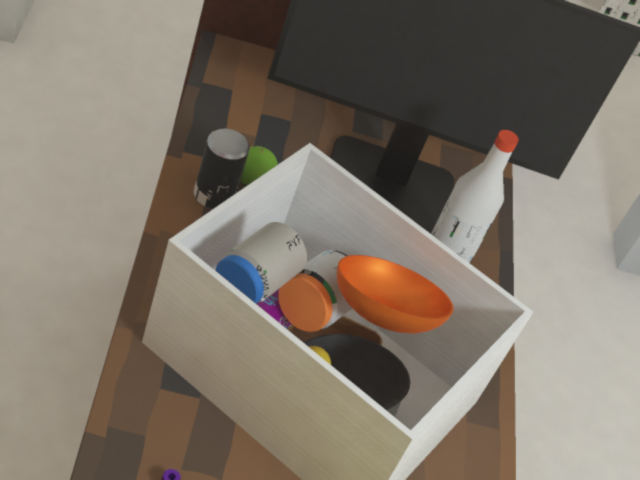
- the bottle at column 475, row 201 range from camera: 1.77 m.
- viewer distance to point column 610, row 101: 3.61 m.
- estimated depth of point column 350, row 165: 2.03 m.
- the jar at column 264, row 261-point column 360, row 318 closer to camera: The jar at column 264, row 261.
- viewer distance to the monitor at column 453, row 82: 1.86 m.
- lens-to-point column 277, row 161 distance: 2.01 m.
